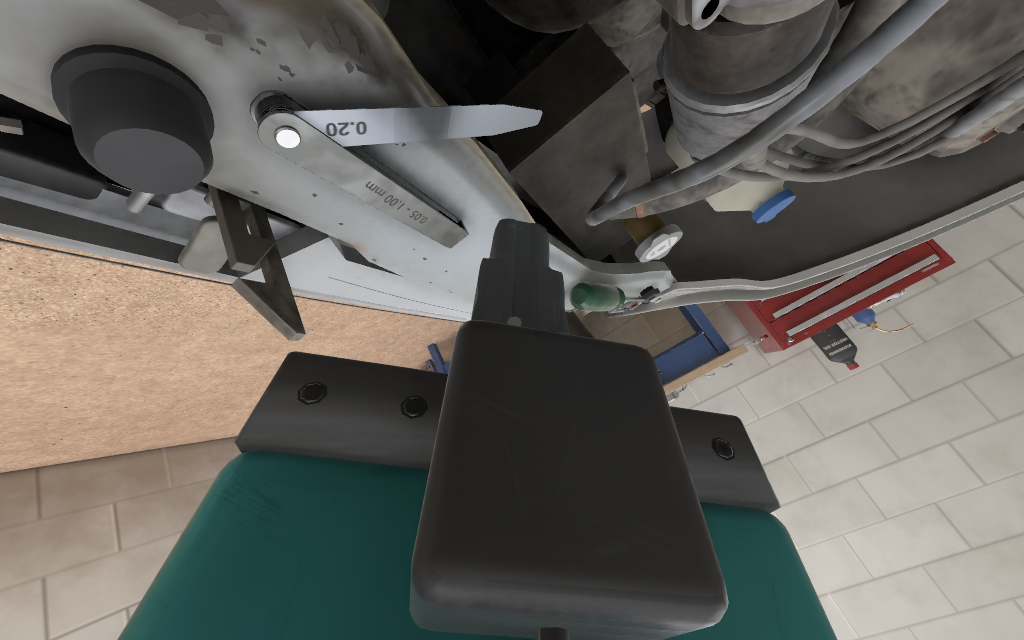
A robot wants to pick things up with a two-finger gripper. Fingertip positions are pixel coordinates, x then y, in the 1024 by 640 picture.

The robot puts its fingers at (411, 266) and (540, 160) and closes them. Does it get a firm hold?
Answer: No

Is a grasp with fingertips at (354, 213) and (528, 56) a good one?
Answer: Yes

